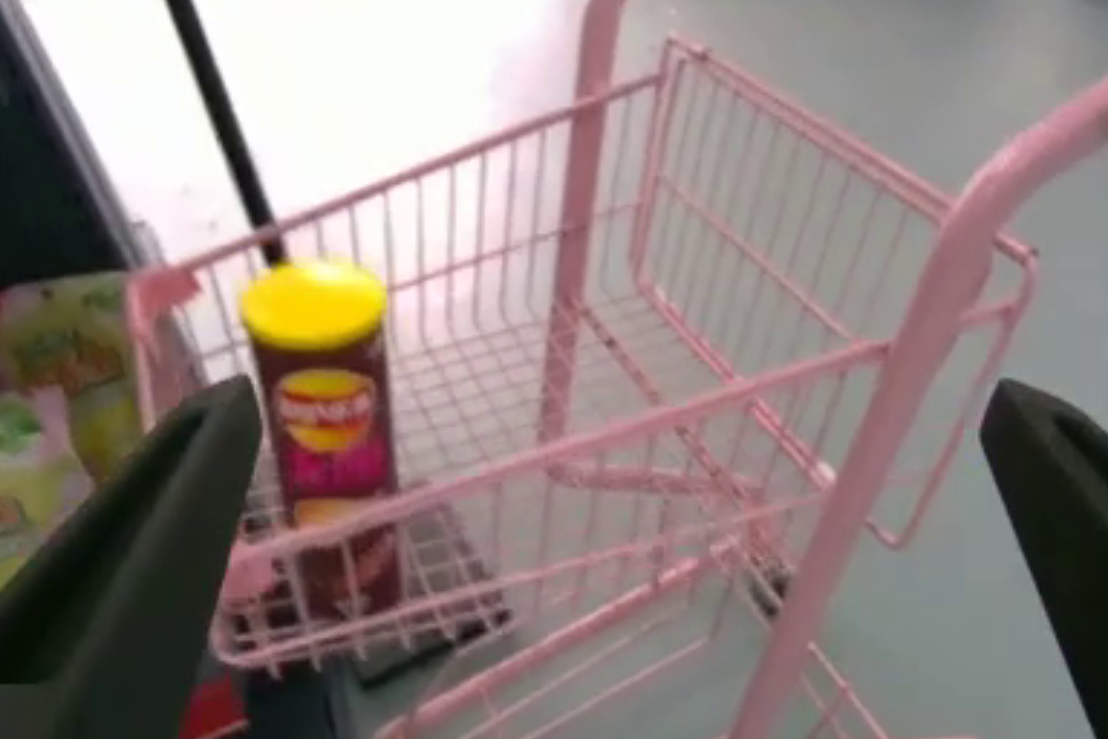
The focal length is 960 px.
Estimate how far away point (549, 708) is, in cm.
117.9
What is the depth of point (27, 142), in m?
0.683
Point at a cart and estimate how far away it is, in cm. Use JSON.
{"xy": [742, 327], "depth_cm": 176.8}
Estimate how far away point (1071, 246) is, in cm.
180.5
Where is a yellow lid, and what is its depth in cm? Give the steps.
Position in the image: (313, 307)
Edge pixels: (240, 305), (385, 305)
Span in the image = 385 - 240 = 145 px
Physical span ~ 6.9 cm
Depth = focal length * physical span / span in the image = 960 * 6.9 / 145 = 45.7 cm
